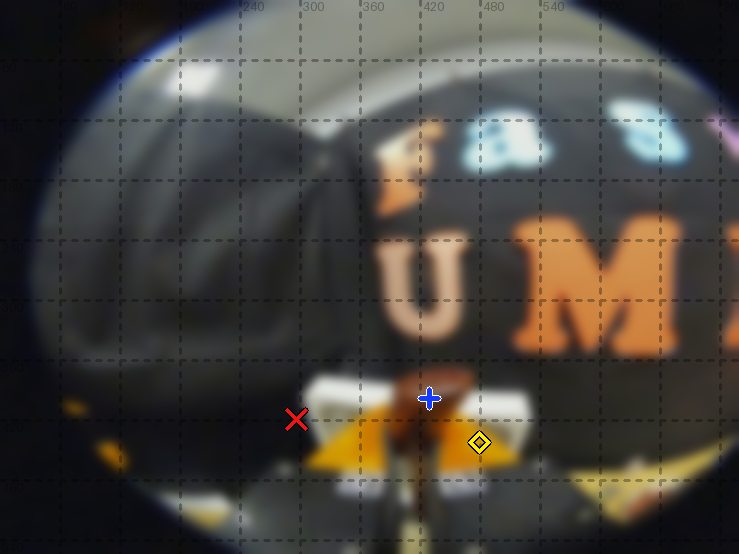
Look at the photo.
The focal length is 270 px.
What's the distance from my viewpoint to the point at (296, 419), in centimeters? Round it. 94
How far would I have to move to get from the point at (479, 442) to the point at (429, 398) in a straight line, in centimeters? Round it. 4
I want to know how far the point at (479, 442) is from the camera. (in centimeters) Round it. 8
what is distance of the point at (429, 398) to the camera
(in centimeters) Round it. 8
